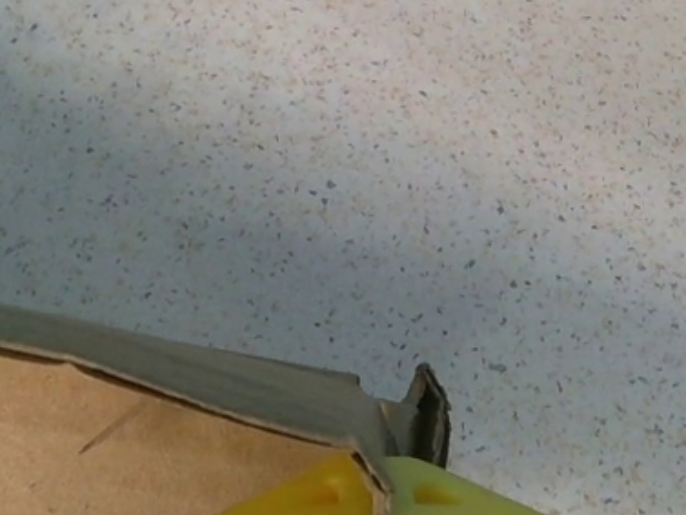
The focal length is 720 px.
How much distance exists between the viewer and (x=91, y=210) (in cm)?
31.2

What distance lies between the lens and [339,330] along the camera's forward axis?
296 millimetres

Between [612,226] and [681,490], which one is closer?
[681,490]

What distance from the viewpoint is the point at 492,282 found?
308 millimetres

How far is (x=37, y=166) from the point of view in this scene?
31.9cm

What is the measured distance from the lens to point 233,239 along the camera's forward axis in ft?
1.017

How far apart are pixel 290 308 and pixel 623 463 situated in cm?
14.7

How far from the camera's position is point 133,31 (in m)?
0.354

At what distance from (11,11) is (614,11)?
0.314 meters

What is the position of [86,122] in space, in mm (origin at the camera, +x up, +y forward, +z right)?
(62, 330, -118)

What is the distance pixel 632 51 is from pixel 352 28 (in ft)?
0.488

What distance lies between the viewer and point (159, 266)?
0.994 feet

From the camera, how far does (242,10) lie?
363 millimetres

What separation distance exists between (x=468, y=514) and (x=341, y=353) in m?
0.217

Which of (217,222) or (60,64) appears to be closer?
(217,222)

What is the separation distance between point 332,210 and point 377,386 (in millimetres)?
81

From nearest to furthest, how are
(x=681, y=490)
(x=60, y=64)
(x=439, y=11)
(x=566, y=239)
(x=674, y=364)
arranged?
(x=681, y=490)
(x=674, y=364)
(x=566, y=239)
(x=60, y=64)
(x=439, y=11)

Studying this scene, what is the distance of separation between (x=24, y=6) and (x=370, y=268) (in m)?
0.221

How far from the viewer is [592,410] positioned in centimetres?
28.7

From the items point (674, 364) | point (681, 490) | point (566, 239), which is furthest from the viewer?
point (566, 239)

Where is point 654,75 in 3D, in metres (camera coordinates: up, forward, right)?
(0.095, 0.361, 0.162)

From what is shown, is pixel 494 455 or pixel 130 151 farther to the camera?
pixel 130 151

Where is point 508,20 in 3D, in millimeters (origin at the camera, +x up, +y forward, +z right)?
(126, 371, 88)
